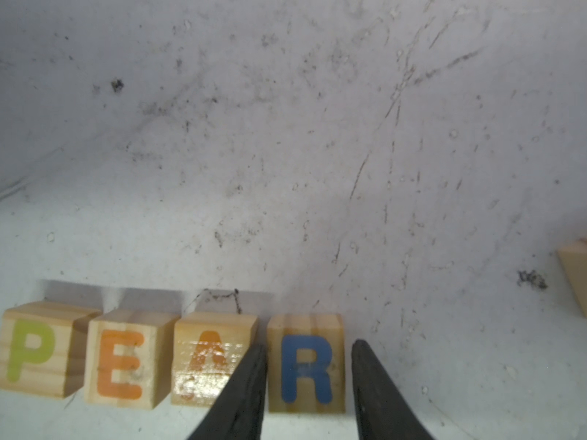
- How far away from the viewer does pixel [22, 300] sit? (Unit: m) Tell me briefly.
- Somewhere near 0.12 meters.
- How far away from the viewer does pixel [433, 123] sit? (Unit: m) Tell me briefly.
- Somewhere near 0.11 meters.
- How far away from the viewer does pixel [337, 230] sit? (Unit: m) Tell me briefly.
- Somewhere near 0.11 meters.
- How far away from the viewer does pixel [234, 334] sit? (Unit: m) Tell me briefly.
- Somewhere near 0.10 meters.
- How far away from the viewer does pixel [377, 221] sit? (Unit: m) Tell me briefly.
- Somewhere near 0.11 meters.
